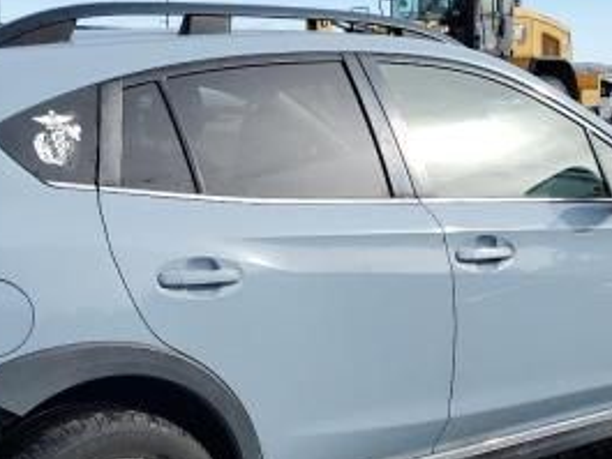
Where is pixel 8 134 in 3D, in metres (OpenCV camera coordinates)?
(-0.73, -0.23, 2.87)

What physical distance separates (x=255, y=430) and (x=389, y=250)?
0.65 meters

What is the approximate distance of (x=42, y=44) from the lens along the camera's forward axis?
3177mm

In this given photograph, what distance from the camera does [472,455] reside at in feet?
12.0

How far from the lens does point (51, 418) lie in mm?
2762

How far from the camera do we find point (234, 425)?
3.03 m

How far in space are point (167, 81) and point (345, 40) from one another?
709 millimetres

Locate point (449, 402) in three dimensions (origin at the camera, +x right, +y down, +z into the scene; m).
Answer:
(0.43, 0.52, 3.55)

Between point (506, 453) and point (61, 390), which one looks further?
point (506, 453)

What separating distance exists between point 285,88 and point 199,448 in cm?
109

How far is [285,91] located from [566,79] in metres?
22.6

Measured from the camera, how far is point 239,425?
9.98 ft

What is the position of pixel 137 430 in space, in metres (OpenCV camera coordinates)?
(-0.41, 0.49, 2.83)

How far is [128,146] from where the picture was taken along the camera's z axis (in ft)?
9.99

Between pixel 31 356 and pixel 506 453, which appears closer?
pixel 31 356

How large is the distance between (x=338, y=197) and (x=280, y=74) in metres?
0.40

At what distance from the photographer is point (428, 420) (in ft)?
11.5

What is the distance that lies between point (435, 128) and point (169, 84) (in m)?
0.93

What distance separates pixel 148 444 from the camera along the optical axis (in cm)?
284

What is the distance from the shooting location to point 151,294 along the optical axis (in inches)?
113

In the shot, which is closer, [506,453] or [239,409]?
[239,409]
